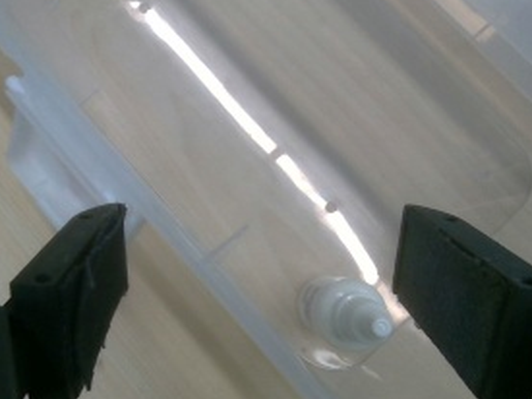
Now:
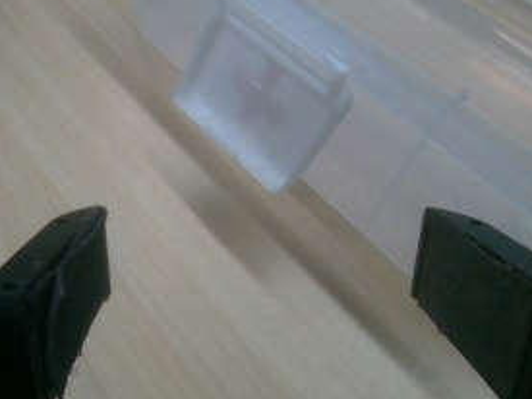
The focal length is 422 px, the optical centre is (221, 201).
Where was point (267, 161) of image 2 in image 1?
hidden
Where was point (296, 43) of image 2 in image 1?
[78, 174]
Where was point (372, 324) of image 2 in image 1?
[214, 348]
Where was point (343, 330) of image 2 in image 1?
[189, 354]
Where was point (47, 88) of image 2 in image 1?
out of view
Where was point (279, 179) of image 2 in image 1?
hidden
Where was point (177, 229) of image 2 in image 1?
hidden
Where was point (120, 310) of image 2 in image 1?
out of view
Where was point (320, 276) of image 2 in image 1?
[174, 305]
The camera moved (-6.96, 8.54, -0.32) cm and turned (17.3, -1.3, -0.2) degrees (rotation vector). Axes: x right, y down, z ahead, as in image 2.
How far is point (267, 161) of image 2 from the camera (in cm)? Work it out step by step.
Match in image 1: hidden, so can't triangulate
Estimated depth ≈ 16.7 cm
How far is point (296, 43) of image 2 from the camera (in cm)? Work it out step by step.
Match in image 1: (78, 174)
Lens distortion: small
Without the rotation = (78, 174) rotated by (-17.3, 1.3, 0.2) degrees = (85, 303)
Parallax in y = 303 - 43 = 260 px
Pixels from centre = 303 - 201 = 102 px
Depth = (focal length · move down - pixels from centre · move ahead) / parallax = (422 · 8.54 - 102 · (-0.32)) / 260 = (3603.88 - (-32.64)) / 260 = 3636.52 / 260 = 14.0 cm
